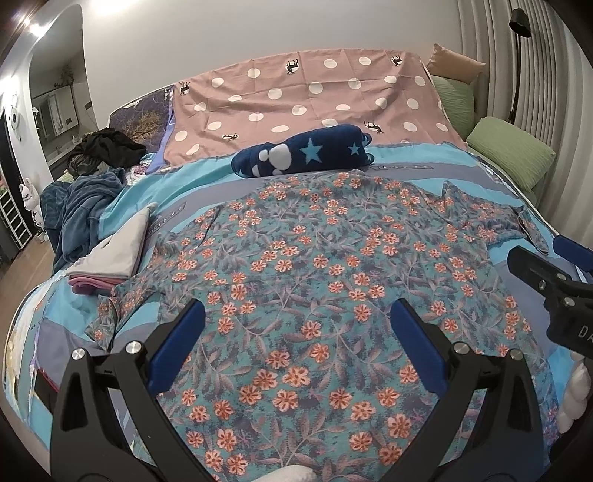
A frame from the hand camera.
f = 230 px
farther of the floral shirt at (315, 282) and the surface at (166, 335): the floral shirt at (315, 282)
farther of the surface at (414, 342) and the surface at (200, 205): the surface at (200, 205)
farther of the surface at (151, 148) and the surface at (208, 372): the surface at (151, 148)
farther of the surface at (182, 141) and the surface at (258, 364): the surface at (182, 141)
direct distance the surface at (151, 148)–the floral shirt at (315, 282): 115cm
